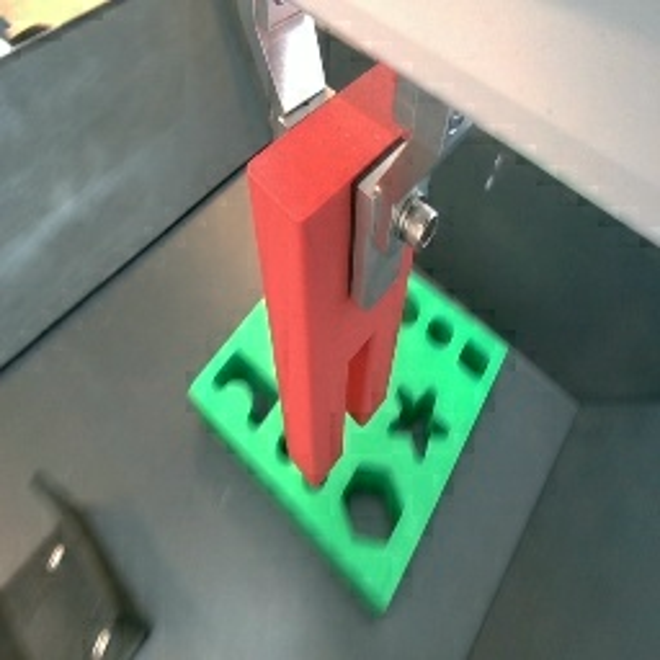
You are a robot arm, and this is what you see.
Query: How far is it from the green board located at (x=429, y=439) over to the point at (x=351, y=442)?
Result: 3.3 in.
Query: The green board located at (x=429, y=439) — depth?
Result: 15.7 in.
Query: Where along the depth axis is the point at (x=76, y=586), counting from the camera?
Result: 14.0 in.
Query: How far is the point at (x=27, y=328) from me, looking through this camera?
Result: 18.1 in.
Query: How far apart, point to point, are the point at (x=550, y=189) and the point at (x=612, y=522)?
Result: 9.1 in.
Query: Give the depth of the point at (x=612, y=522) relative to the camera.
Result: 13.2 in.
